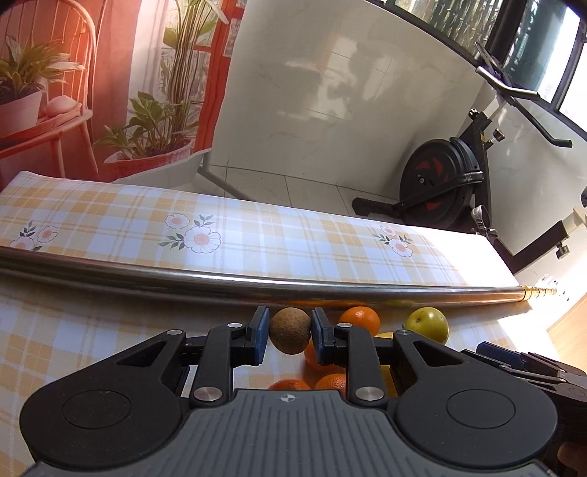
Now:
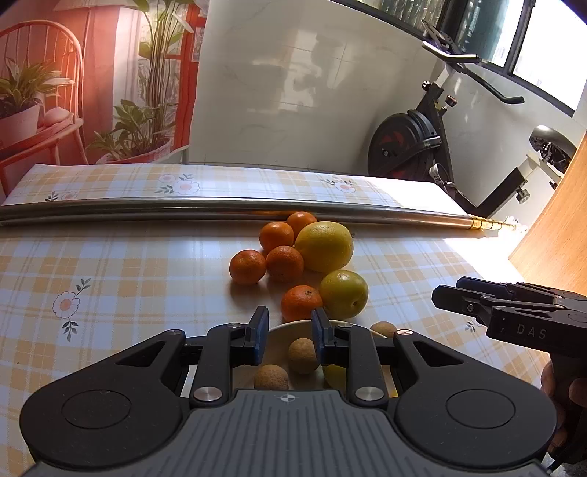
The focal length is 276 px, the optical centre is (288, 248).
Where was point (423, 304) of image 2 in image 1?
hidden
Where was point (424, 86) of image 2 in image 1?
[471, 114]
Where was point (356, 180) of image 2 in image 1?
[410, 234]
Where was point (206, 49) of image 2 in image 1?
[240, 44]
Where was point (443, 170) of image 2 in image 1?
[485, 212]
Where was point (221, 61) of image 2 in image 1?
[255, 59]
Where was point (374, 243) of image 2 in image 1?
hidden
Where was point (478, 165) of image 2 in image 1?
[515, 206]
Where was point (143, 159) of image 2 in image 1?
[159, 161]
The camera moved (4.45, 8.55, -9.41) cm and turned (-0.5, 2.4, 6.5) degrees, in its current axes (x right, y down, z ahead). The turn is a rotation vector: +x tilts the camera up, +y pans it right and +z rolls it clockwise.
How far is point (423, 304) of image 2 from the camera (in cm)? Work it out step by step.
Same point in image 1: hidden, so can't triangulate
Estimated depth ≈ 30.1 cm
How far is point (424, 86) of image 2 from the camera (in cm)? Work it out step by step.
Same point in image 1: (471, 114)
Lens distortion: too large to triangulate
Estimated depth ≈ 100.4 cm
